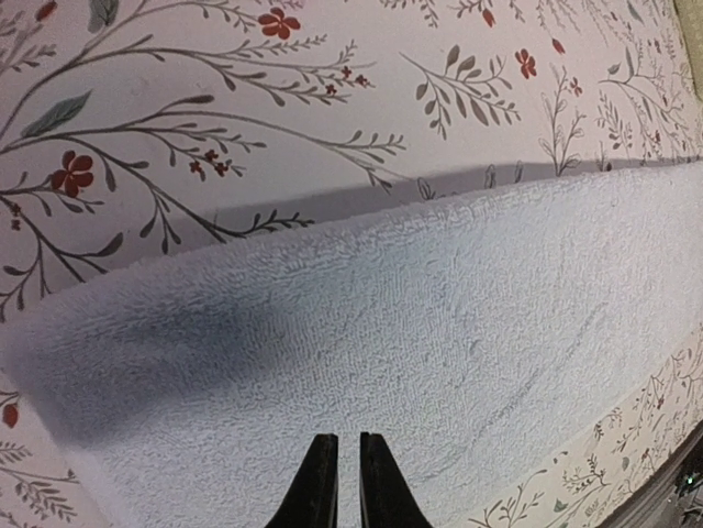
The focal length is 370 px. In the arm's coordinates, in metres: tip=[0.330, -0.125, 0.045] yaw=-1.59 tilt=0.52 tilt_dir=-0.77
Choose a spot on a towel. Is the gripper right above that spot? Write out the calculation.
Towel: pixel (469, 329)
Spot straight below the gripper: (309, 393)
Error right in the picture ≈ 0.071 m
Error up in the picture ≈ 0.017 m
Picture right, in the arm's axes = (cos(yaw), sin(yaw)) = (cos(-1.59), sin(-1.59)) = (-0.019, -1.000)
Picture up, in the arm's axes = (-sin(yaw), cos(yaw)) = (1.000, -0.019)
Move = error right × picture right + error up × picture up = 0.071 × (-0.019, -1.000) + 0.017 × (1.000, -0.019) = (0.016, -0.071) m
Target = tip + move = (0.330, -0.125) + (0.016, -0.071) = (0.346, -0.196) m
Distance to move = √(0.016² + (-0.071)²) = 0.073 m
Lined up (within 0.02 m)? 0.073 ≥ 0.02, so no
